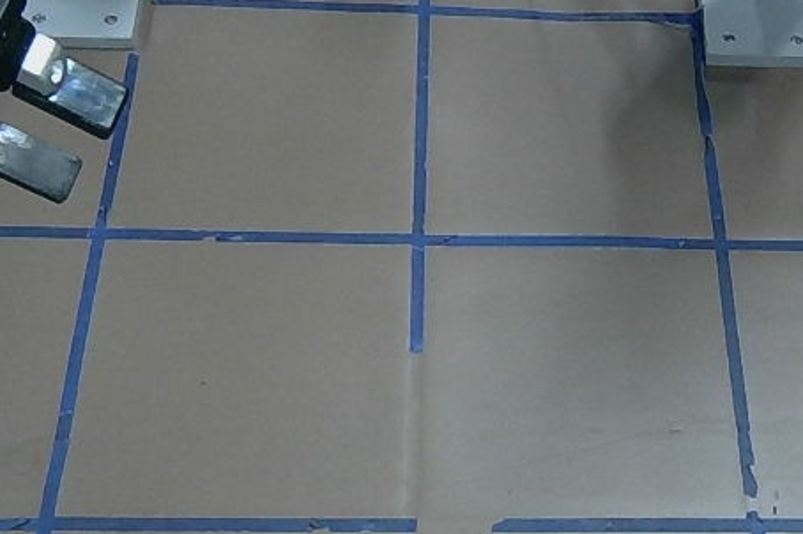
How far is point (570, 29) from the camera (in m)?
1.087
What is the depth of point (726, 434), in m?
0.899
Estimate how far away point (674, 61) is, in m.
1.075
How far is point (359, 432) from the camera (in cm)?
88.4
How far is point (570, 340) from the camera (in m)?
0.931
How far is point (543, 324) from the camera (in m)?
0.938
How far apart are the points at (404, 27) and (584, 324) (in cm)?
33.7
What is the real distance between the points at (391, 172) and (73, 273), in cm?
25.9
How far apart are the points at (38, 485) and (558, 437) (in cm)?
36.5
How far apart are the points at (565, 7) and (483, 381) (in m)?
0.383
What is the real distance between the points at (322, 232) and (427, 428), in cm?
18.9
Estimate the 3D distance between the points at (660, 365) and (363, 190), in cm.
27.9
